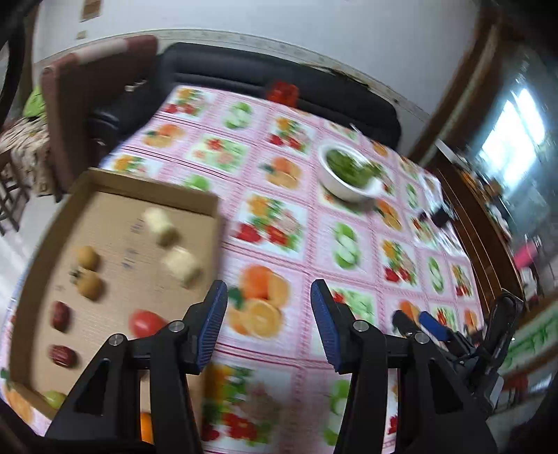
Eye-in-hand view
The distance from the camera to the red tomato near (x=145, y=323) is 15.3 cm.
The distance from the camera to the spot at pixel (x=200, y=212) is 27.8 cm.
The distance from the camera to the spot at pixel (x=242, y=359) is 18.9 cm.
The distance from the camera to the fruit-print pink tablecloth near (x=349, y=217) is 37.0 cm.
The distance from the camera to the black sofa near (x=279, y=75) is 110.9 cm.
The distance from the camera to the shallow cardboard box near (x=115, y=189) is 24.4 cm.
